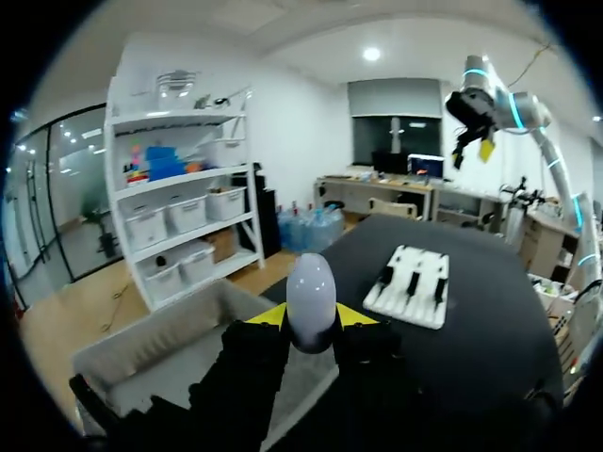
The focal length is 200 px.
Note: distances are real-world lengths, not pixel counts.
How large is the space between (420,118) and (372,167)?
3.832 ft

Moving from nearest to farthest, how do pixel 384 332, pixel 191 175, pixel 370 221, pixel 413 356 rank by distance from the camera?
1. pixel 384 332
2. pixel 413 356
3. pixel 370 221
4. pixel 191 175

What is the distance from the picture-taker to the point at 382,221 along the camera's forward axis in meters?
0.814

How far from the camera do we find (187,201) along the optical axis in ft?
3.899

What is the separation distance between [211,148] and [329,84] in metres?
2.574

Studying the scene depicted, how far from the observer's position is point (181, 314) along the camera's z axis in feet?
0.805

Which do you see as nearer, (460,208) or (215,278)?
(215,278)

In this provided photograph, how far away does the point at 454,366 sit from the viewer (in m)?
0.178

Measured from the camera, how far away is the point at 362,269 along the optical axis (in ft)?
1.547

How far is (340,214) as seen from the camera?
2.189 metres

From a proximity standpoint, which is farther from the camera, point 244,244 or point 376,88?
point 376,88

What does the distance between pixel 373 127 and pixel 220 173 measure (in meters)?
2.610

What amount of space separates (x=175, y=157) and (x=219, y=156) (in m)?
0.342

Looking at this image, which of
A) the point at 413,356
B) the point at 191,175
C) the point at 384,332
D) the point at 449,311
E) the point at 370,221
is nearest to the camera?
the point at 384,332

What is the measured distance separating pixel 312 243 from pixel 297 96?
1977mm

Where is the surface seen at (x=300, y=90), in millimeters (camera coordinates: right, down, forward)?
(-148, -1940, 2270)

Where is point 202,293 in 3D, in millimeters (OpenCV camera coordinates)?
(-177, 103, 278)

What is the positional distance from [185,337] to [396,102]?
3444 mm

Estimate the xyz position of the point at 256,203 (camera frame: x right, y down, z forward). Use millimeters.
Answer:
(-514, -250, 1837)

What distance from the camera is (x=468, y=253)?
19.31 inches

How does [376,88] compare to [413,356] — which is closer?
[413,356]

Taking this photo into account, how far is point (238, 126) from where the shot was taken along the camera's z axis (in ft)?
5.538

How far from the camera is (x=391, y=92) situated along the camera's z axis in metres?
2.396
